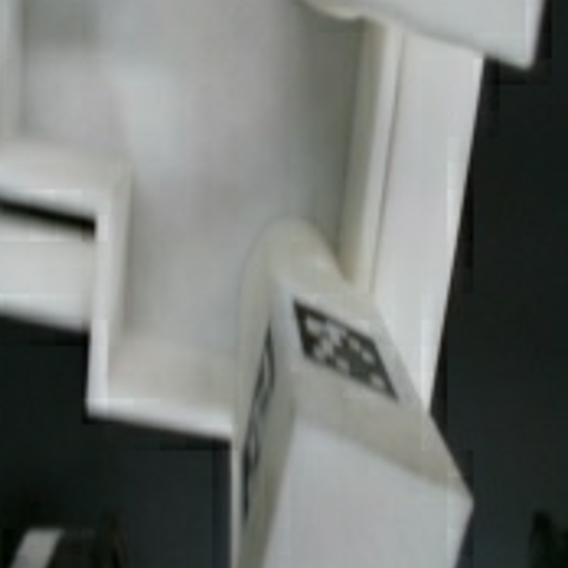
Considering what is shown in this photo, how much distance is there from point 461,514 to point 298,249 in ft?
0.238

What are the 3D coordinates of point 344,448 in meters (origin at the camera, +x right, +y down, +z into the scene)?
(0.009, 0.014, 0.079)

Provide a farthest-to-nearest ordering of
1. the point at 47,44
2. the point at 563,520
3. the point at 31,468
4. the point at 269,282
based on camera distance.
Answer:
1. the point at 563,520
2. the point at 31,468
3. the point at 47,44
4. the point at 269,282

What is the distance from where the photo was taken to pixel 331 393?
0.088 meters

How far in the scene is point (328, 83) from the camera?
6.11 inches

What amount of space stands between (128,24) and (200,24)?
20mm

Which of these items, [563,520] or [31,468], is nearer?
[31,468]

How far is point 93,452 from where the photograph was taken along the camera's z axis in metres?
0.171

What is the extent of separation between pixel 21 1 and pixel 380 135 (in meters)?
0.100

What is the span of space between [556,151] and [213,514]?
0.133m

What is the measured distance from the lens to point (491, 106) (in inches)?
6.40

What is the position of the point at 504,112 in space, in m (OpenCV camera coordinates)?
(0.070, -0.031, 0.163)

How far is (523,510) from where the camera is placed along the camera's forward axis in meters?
0.190

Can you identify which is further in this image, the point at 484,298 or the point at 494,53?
the point at 484,298

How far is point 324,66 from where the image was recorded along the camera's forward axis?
154mm

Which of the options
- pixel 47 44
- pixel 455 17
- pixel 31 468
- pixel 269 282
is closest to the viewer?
pixel 455 17

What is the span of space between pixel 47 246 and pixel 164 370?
3.7 centimetres

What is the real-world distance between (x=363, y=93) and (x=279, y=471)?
0.085 m

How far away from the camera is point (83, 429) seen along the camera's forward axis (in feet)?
0.555

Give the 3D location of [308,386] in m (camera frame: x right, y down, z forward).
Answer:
(0.004, 0.010, 0.087)

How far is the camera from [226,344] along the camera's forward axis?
0.546 feet

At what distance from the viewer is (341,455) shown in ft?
0.259

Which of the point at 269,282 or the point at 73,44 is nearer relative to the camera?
the point at 269,282
